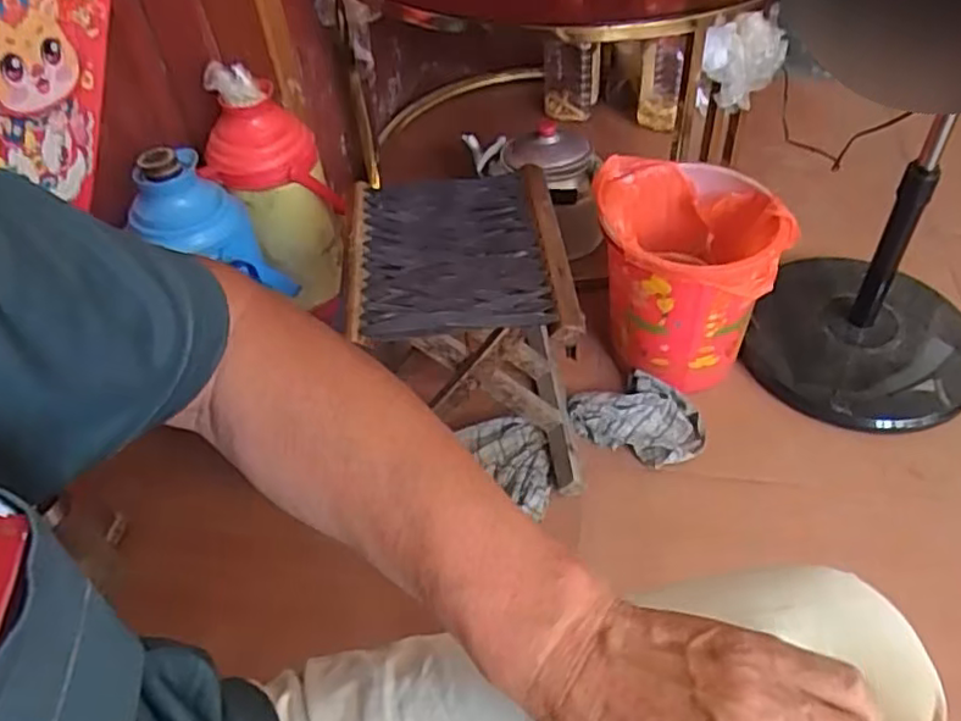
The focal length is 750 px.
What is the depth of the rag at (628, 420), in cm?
108.2
